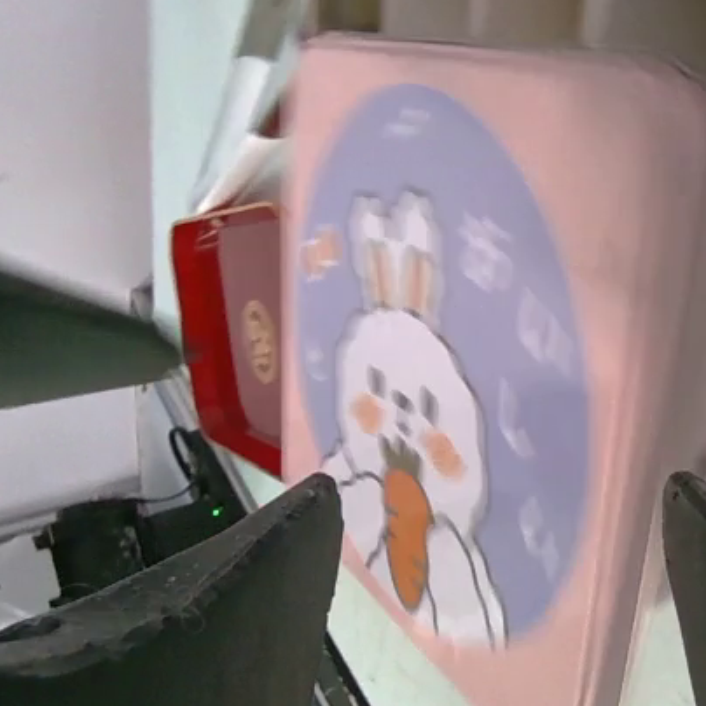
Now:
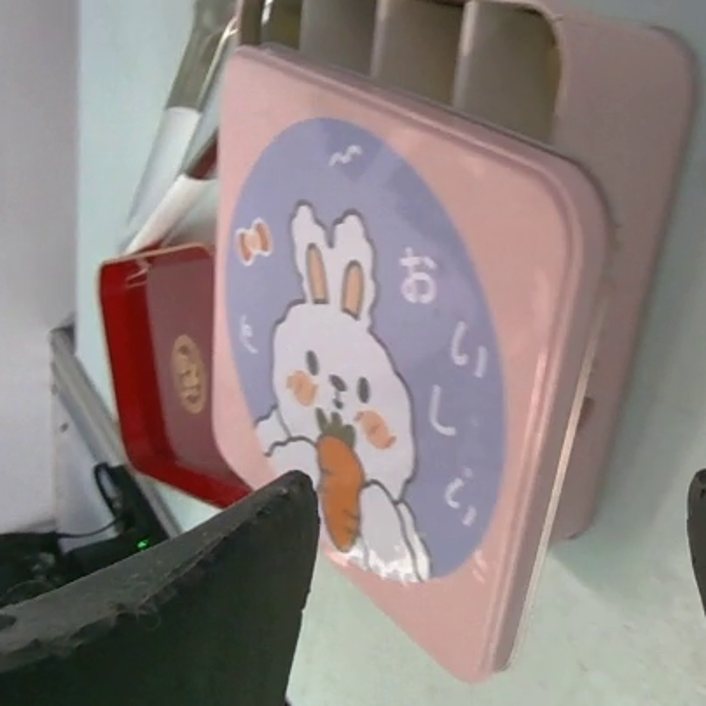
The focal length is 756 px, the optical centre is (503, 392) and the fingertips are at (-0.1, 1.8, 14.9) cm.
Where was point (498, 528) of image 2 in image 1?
[583, 574]
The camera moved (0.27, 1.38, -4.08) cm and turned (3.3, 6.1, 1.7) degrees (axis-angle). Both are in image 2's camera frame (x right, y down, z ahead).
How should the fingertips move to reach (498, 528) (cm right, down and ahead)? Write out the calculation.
In image 1: (583, 574)
Lens distortion: small
Corrected for the turn = (583, 574) rotated by (-3.3, -6.1, -1.7) degrees = (509, 618)
Shift in y = 618 - 528 = 90 px
Pixels from centre = 618 - 392 = 226 px
Depth = (focal length * move down - pixels from centre * move ahead) / shift = (756 * 1.38 - 226 * (-4.08)) / 90 = (1043.28 - (-922.08)) / 90 = 1965.36 / 90 = 21.8 cm
Right of the camera = (x - centre x) * depth / focal length = (498 - 503) * 21.8 / 756 = -0.1 cm
Down from the camera = (y - centre y) * depth / focal length = (528 - 392) * 21.8 / 756 = 3.9 cm
From the fingertips = (right, down, depth) - fingertips = (-0.1, 3.9, 21.8) - (-0.1, 1.8, 14.9) = (0.0, 2.1, 6.9) cm
Between the fingers? no
